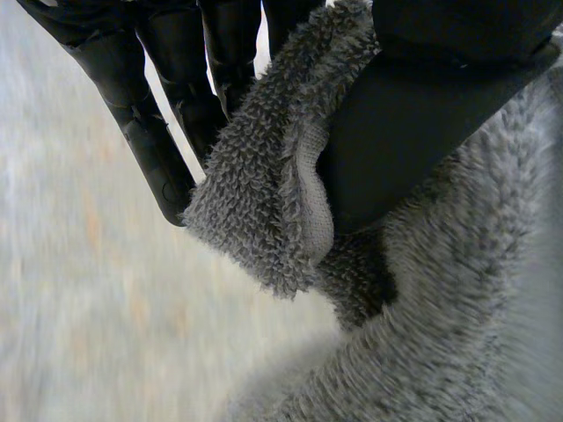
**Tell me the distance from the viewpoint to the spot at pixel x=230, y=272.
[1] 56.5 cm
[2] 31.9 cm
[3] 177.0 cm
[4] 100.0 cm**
[1]

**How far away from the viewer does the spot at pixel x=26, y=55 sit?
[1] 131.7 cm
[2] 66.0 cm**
[2]

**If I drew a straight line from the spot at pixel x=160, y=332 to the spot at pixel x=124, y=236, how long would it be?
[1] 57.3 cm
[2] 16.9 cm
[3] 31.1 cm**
[2]

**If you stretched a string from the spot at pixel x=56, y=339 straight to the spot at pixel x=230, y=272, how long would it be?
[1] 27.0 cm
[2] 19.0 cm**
[1]

